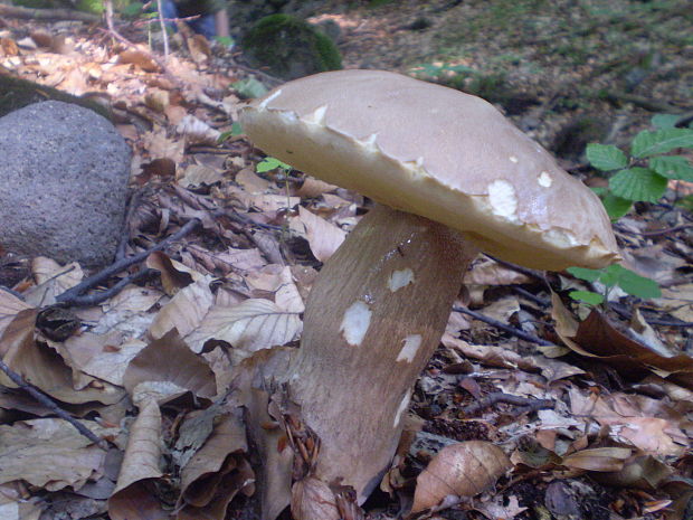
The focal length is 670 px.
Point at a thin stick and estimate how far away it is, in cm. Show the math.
Location: (123, 264)
Opposite edges: (57, 301), (199, 221)
Apparent size = √((199 - 57)² + (301 - 221)²) = 163 px
Real size ≈ 9.1 cm
Distance = focal length · real size / apparent size = 670 · 9.1 / 163 = 37.4 cm
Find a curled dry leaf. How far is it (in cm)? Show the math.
Location: (248, 327)
Opposite edges: (190, 336), (301, 323)
Apparent size = √((301 - 190)² + (336 - 323)²) = 112 px
Real size ≈ 6.0 cm
Distance = focal length · real size / apparent size = 670 · 6.0 / 112 = 35.9 cm
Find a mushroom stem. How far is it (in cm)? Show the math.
Location: (373, 338)
Opposite edges: (326, 481), (414, 215)
Apparent size = √((414 - 326)² + (481 - 215)²) = 280 px
Real size ≈ 11.9 cm
Distance = focal length · real size / apparent size = 670 · 11.9 / 280 = 28.5 cm
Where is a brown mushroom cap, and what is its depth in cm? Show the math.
Location: (436, 161)
Opposite edges: (268, 94), (614, 238)
Apparent size = √((614 - 268)² + (238 - 94)²) = 375 px
Real size ≈ 13.2 cm
Distance = focal length · real size / apparent size = 670 · 13.2 / 375 = 23.6 cm
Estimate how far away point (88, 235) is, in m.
0.393
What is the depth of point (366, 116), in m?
0.230
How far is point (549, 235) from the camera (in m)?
0.231
